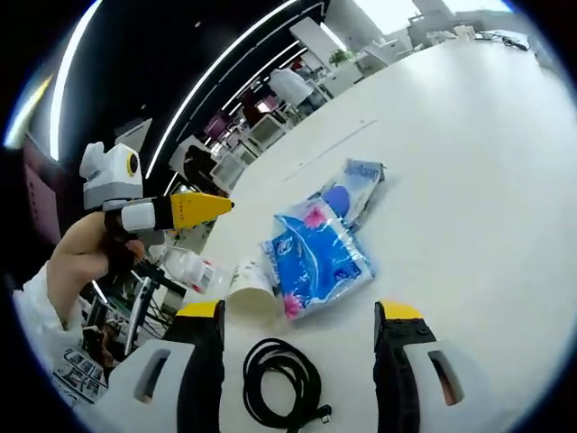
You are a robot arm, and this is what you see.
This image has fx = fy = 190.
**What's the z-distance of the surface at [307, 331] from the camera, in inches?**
7.0 in

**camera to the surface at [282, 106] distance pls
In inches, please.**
116.6 in

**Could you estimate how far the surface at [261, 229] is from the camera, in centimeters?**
41.2 cm

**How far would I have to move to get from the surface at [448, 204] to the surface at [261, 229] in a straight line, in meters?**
0.353 m

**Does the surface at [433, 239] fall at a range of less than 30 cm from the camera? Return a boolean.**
true

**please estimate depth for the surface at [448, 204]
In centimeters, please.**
14.9 cm

